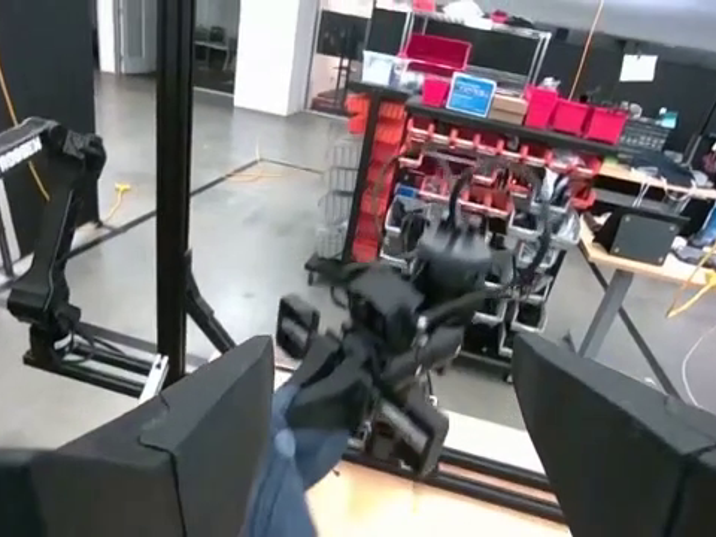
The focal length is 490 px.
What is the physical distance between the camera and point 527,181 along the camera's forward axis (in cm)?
229.3

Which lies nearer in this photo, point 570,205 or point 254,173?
point 570,205

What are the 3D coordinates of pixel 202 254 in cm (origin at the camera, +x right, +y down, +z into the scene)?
(-108.0, -9.8, 329.2)

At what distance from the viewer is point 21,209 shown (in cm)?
270.7

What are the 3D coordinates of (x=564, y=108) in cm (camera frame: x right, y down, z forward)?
(92.9, -72.2, 218.2)

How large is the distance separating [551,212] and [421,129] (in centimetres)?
72.6

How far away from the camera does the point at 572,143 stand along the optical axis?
2.19m

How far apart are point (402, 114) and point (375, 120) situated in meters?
0.18

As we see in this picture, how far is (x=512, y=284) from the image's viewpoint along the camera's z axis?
2416mm

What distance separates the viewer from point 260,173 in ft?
16.76

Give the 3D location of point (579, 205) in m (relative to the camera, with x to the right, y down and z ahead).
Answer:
(1.058, -0.303, 2.319)

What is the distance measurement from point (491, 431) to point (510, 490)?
13.8 centimetres

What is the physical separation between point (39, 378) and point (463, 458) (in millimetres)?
1959

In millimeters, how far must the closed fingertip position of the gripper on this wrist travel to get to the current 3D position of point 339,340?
276

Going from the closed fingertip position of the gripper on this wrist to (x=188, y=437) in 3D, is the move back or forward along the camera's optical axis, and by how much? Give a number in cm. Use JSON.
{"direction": "back", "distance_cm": 4.8}

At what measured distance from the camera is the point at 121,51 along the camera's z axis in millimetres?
5491

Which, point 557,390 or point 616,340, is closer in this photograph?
point 557,390

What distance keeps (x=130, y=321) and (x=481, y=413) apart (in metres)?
1.88

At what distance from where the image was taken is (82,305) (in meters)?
2.59

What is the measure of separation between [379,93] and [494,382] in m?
1.70

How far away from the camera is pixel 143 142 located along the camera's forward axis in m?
5.04

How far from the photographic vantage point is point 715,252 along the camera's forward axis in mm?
2550

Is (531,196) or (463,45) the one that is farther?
(463,45)

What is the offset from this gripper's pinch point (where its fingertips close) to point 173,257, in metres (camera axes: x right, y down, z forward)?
(-0.273, -0.035, 0.576)

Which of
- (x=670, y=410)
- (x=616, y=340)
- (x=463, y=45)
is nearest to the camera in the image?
(x=670, y=410)

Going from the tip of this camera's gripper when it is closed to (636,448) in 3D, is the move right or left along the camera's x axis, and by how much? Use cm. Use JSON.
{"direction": "right", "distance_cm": 3.1}

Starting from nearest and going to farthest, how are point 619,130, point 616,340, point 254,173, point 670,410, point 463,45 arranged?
1. point 670,410
2. point 619,130
3. point 616,340
4. point 463,45
5. point 254,173
